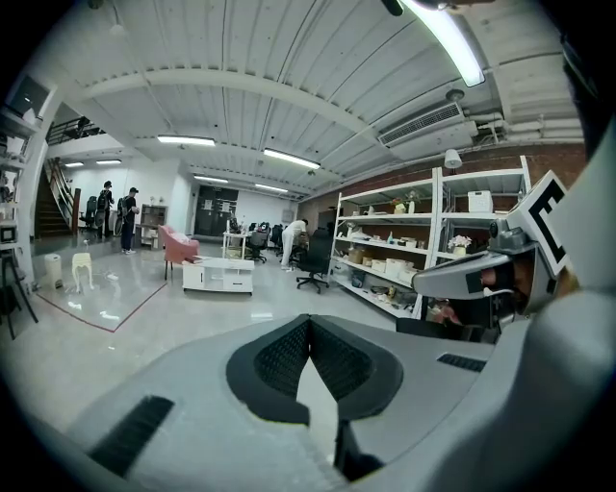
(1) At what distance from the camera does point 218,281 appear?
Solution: Around 199.9 centimeters
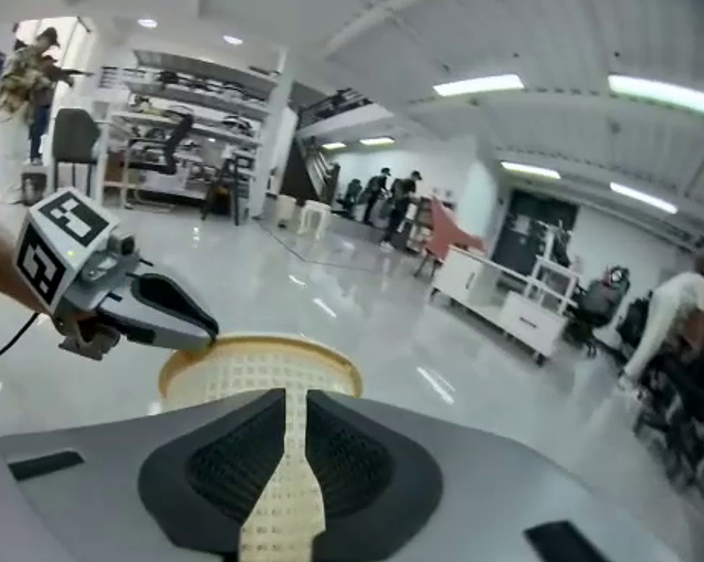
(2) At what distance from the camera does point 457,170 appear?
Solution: Around 456.7 centimeters
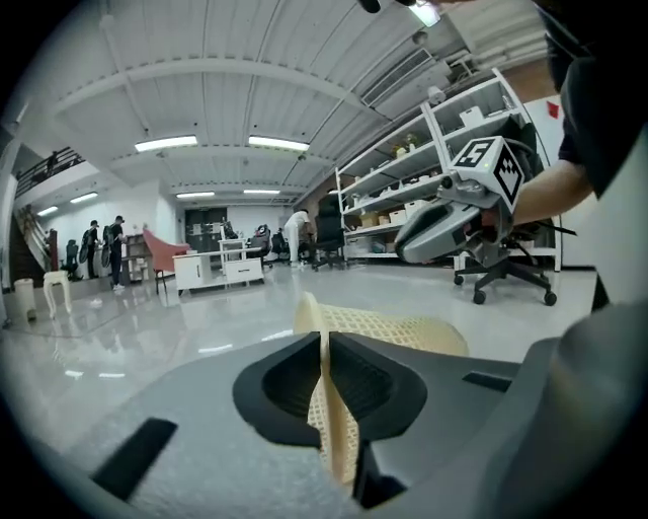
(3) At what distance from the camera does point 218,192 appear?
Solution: Around 441.4 centimeters
